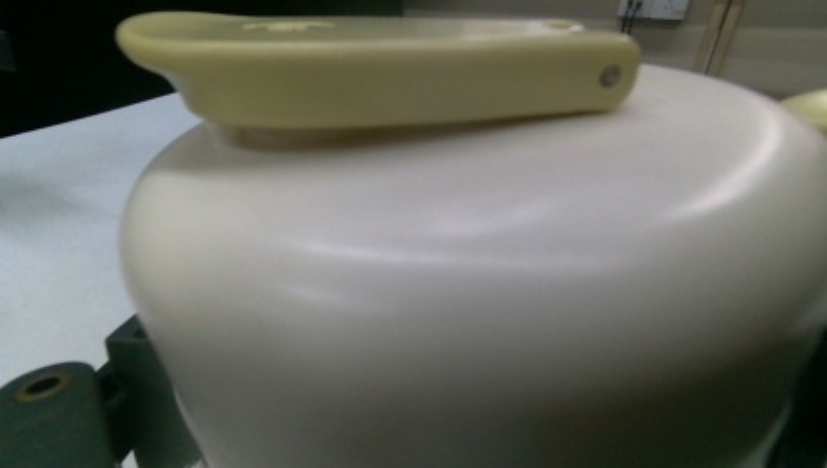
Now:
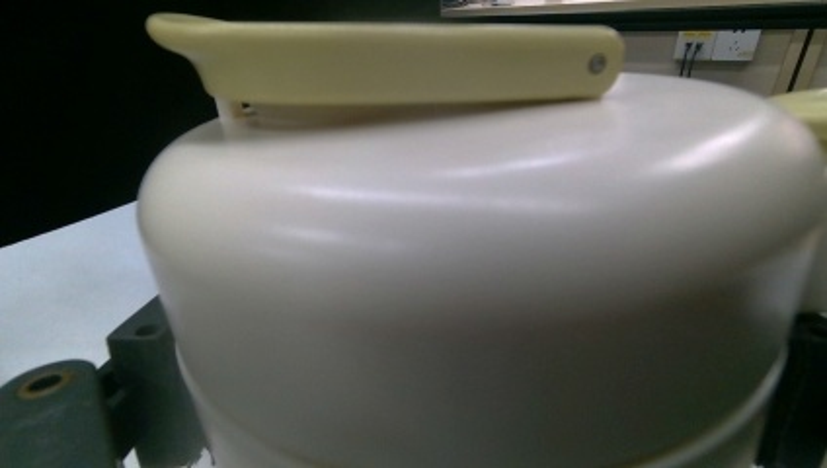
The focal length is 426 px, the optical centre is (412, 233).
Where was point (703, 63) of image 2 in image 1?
[641, 21]
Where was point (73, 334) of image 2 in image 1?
[116, 178]
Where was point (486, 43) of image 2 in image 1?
moved
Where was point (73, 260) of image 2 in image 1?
[94, 140]
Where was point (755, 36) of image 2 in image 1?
out of view
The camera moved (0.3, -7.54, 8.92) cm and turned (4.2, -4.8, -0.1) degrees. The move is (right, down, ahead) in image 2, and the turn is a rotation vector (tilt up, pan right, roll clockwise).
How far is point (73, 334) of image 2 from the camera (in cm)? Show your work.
In image 1: (116, 178)
Lens distortion: small
Without the rotation = (116, 178) rotated by (-4.2, 4.8, 0.1) degrees = (168, 211)
Parallax in y = 211 − 334 = -123 px
Pixels from centre = 211 − 233 = -22 px
Depth = (focal length × move down − pixels from centre × move ahead) ÷ parallax = (426 × (-7.54) − (-22) × 8.92) ÷ (-123) = (-3212.04 − (-196.24)) ÷ (-123) = -3015.8 ÷ (-123) = 24.5 cm
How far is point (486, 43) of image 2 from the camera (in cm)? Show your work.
In image 1: it moved, so can't triangulate
Estimated depth ≈ 5.6 cm
